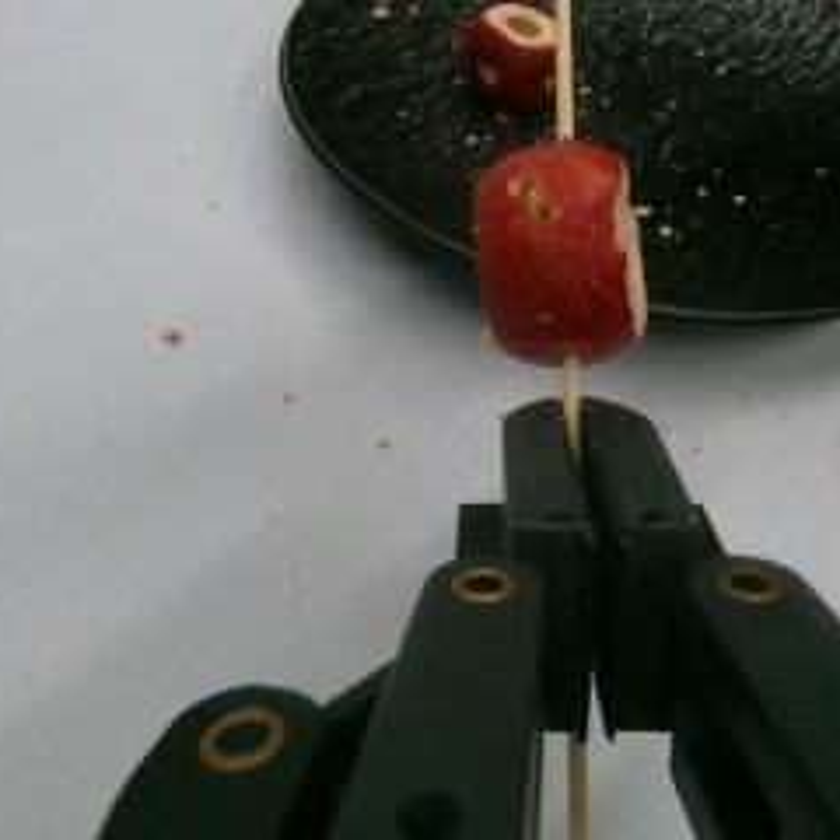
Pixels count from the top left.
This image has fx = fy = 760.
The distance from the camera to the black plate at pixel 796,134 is 24 centimeters.
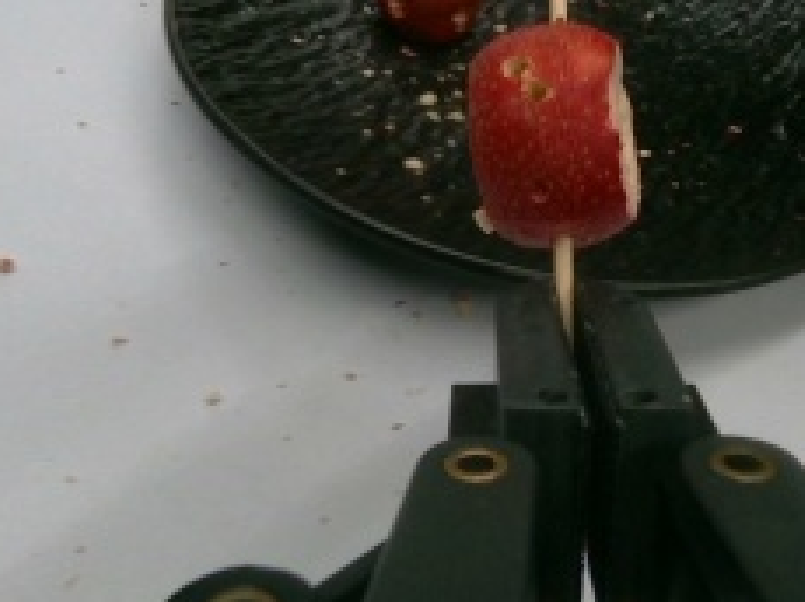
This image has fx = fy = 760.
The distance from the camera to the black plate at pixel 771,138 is 22 centimeters.
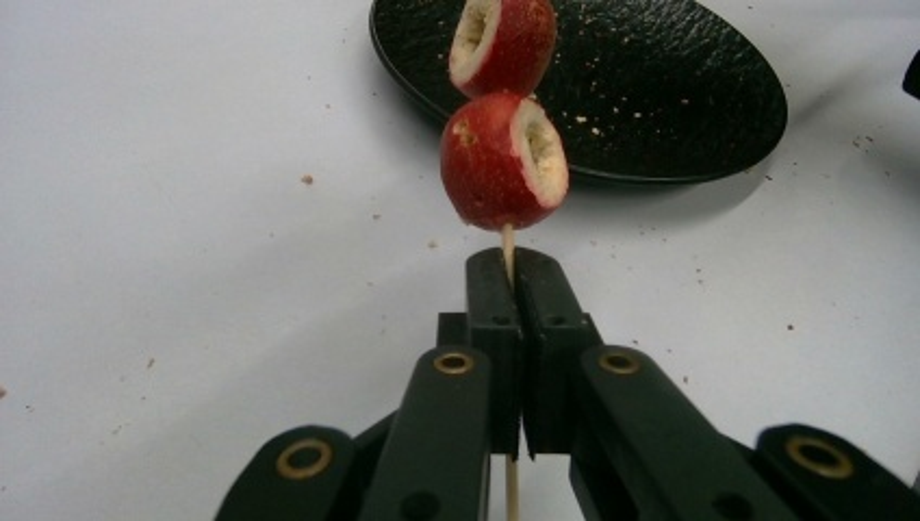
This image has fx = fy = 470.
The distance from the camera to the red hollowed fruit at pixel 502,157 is 8 centimeters.
